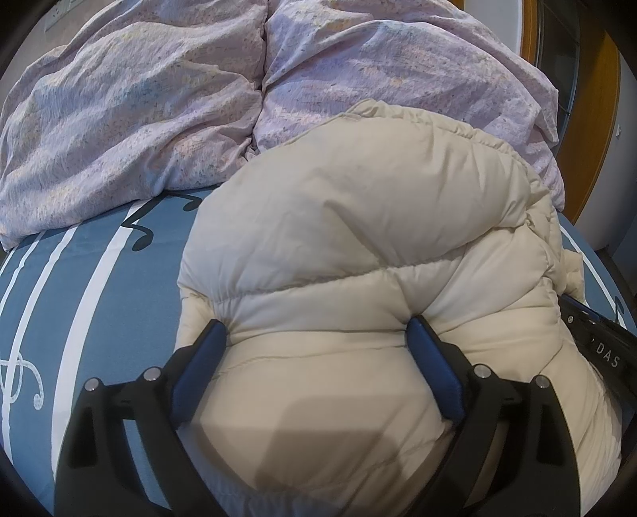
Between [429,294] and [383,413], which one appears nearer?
[383,413]

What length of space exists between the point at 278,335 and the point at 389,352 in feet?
0.15

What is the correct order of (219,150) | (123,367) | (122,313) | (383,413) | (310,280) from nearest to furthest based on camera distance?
1. (383,413)
2. (310,280)
3. (123,367)
4. (122,313)
5. (219,150)

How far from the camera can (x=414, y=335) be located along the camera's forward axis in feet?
0.32

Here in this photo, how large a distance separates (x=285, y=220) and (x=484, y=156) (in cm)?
10.0

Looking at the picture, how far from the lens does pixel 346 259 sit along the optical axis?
0.299 ft

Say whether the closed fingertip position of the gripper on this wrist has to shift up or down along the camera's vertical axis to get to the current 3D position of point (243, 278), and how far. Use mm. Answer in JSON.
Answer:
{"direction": "up", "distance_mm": 27}

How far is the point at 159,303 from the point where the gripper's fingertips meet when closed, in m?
0.12

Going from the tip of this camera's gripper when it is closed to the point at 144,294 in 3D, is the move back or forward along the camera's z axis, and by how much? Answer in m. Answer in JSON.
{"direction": "forward", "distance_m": 0.029}

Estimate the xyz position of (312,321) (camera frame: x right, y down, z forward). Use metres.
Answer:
(-0.002, 0.024, 0.095)

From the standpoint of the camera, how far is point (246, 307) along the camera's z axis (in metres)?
0.10

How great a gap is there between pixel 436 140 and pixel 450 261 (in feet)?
0.18

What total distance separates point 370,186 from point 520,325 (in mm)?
94

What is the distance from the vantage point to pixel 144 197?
0.826ft

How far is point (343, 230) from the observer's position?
0.09 m

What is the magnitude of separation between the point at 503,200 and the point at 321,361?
0.11 m

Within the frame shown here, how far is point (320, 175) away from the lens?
85 mm

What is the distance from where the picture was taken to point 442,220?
0.287ft

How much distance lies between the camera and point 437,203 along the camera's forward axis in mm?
85

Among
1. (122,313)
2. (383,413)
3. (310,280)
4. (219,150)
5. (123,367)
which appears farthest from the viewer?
(219,150)

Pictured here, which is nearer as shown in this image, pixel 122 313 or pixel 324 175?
pixel 324 175

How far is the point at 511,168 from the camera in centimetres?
9.2

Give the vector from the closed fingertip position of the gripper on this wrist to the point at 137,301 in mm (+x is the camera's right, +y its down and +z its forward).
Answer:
(-143, -2, 24)

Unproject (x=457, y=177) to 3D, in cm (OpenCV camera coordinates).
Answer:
(5.8, -3.4, 8.6)

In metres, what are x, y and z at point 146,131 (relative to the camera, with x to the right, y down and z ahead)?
(-0.201, -0.151, 0.208)

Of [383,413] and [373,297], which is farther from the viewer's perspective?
[373,297]
